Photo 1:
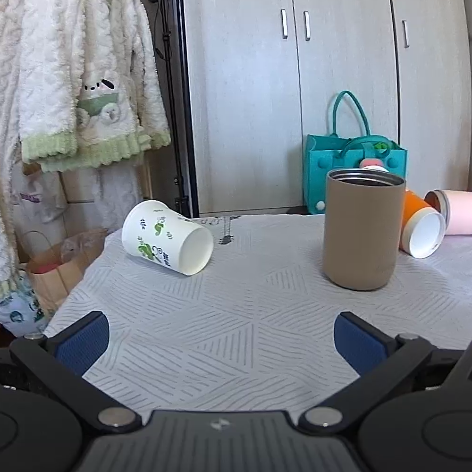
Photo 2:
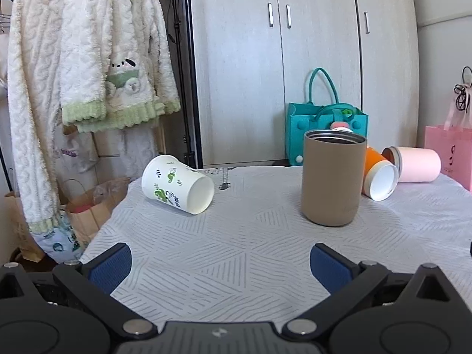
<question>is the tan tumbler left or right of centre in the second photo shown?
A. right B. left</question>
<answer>A</answer>
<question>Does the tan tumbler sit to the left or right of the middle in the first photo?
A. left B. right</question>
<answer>B</answer>
